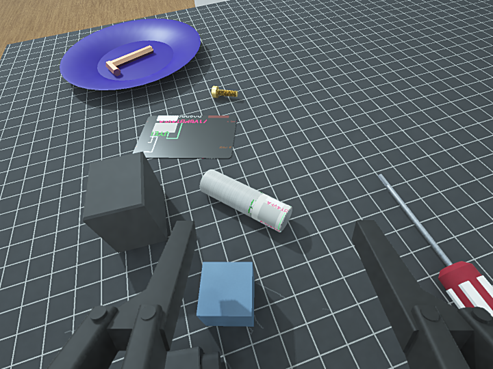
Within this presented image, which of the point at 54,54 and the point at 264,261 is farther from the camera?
the point at 54,54

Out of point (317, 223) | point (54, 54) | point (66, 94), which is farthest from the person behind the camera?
point (54, 54)

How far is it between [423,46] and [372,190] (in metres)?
0.22

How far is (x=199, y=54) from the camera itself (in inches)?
12.99

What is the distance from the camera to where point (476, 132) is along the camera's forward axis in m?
0.23

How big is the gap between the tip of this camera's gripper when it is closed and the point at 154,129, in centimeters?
17.5

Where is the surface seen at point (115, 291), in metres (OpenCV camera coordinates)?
(-0.080, 0.065, 0.166)

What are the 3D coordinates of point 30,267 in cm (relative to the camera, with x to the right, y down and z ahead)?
(-14.1, 5.4, 17.8)

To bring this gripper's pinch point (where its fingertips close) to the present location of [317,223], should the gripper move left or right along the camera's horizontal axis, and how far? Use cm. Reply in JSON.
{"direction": "right", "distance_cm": 3.5}

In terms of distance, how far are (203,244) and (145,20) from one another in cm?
33.1

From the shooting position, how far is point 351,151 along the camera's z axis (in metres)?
0.22

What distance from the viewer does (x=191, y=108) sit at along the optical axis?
268 millimetres

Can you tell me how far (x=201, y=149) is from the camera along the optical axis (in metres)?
0.23

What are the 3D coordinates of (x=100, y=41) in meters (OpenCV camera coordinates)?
(-0.183, -0.179, 0.342)

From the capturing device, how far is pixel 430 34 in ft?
1.06

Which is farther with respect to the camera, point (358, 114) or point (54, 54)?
point (54, 54)

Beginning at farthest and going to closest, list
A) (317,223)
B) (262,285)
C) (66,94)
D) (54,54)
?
(54,54) → (66,94) → (317,223) → (262,285)

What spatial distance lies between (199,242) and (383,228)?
4.79 inches

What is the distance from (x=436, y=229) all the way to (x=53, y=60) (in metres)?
0.44

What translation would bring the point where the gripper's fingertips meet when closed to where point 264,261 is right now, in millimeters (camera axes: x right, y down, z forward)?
(-2, 27, 45)

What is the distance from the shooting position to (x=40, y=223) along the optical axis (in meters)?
0.20

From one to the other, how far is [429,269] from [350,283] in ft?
0.16

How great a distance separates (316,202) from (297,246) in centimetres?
3.7

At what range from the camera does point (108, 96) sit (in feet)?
0.95

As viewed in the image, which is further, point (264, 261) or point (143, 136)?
point (143, 136)

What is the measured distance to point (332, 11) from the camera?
1.235 feet

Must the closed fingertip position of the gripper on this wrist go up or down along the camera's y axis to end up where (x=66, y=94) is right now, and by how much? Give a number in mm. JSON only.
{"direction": "up", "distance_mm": 119}
